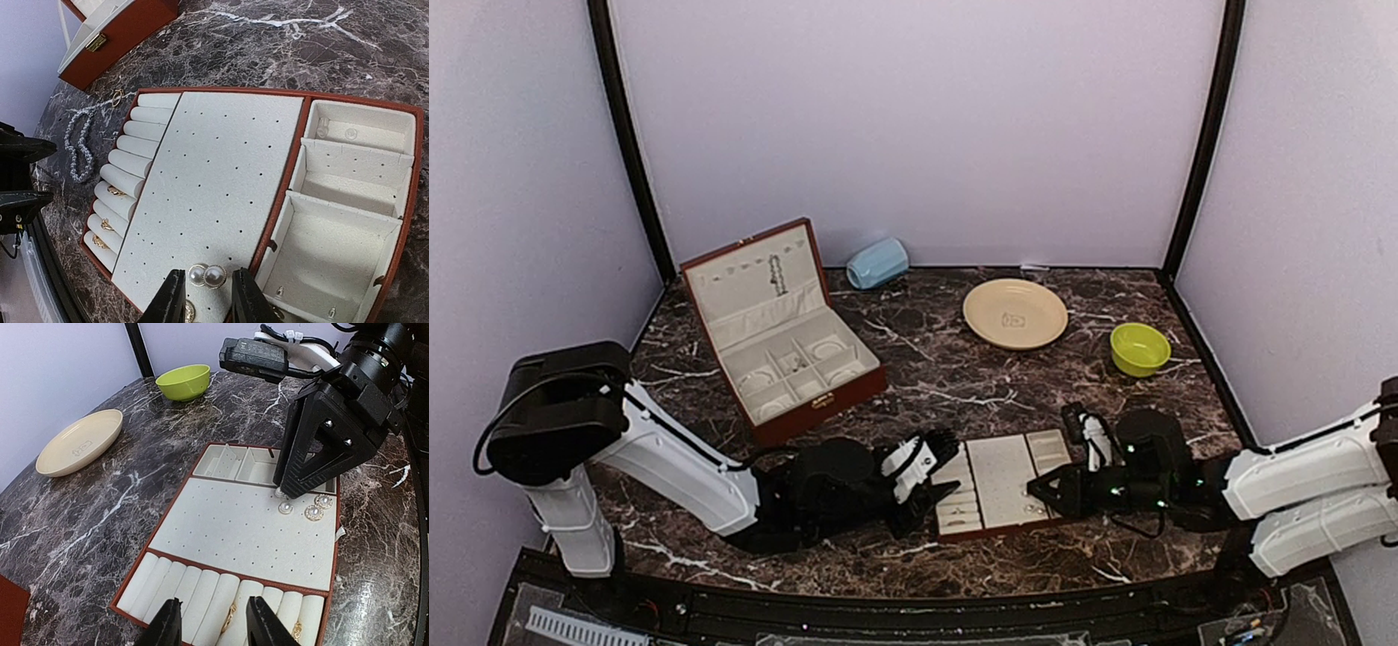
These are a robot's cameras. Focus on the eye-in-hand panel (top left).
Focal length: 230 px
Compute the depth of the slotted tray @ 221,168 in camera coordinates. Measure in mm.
123 millimeters

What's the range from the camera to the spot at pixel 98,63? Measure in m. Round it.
0.32 meters

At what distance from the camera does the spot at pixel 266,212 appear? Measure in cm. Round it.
10 centimeters

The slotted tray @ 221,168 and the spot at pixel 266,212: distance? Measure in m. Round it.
0.04 meters

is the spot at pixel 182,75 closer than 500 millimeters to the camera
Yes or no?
yes

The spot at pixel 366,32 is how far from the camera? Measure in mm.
119 millimeters

